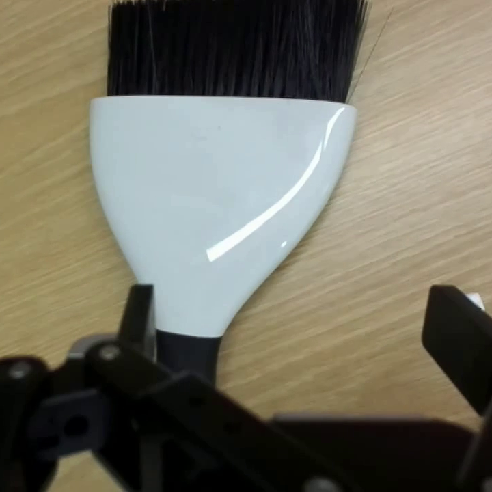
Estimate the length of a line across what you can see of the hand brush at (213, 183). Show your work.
Physical size ≈ 12.7 cm
Endpoints: (93, 171), (329, 195)
Size in pixels = √((329 − 93)² + (195 − 171)²) = 237 px
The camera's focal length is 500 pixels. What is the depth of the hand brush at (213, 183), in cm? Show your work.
Distance = focal length × physical size ÷ size in pixels = 500 × 12.7 ÷ 237 = 26.8 cm
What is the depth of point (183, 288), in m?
0.251
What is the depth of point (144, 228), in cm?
25.9
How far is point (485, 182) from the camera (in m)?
0.255
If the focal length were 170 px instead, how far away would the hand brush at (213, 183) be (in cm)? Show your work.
Distance = focal length × physical size ÷ size in pixels = 170 × 12.7 ÷ 237 = 9.1 cm
